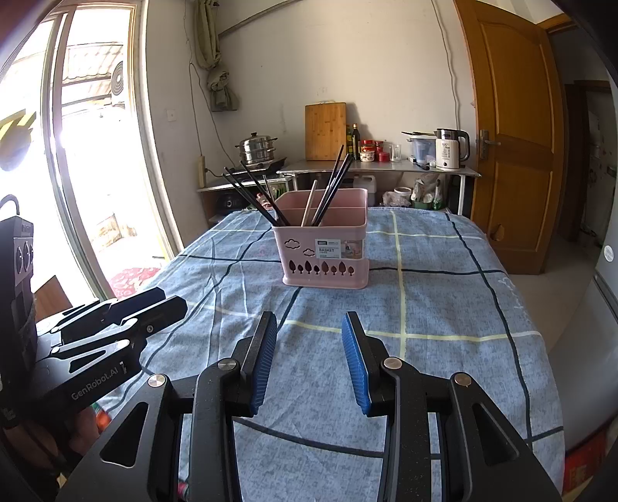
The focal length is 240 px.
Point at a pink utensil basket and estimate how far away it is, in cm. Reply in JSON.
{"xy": [333, 250], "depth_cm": 35.8}
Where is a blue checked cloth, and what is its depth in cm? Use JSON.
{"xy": [309, 445], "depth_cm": 17.6}
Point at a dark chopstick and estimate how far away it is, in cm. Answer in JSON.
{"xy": [282, 216], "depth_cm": 37.7}
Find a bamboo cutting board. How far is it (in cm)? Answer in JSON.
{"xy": [325, 121], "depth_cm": 149.1}
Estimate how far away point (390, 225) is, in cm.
57.0
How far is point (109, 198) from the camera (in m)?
2.43
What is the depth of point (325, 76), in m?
1.35
